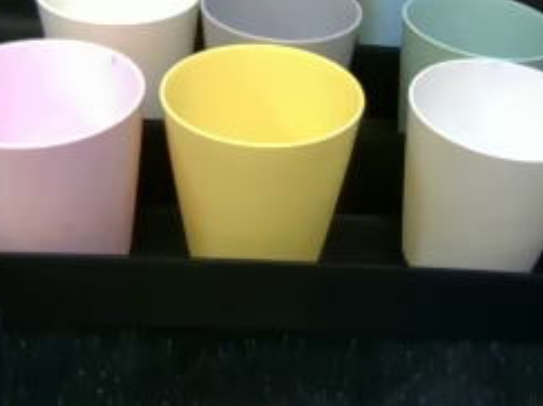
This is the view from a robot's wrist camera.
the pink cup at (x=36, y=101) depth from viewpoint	278 mm.
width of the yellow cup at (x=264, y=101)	63 mm.
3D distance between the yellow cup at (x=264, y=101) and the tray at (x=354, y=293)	88 mm.
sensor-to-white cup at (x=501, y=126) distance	310 mm.
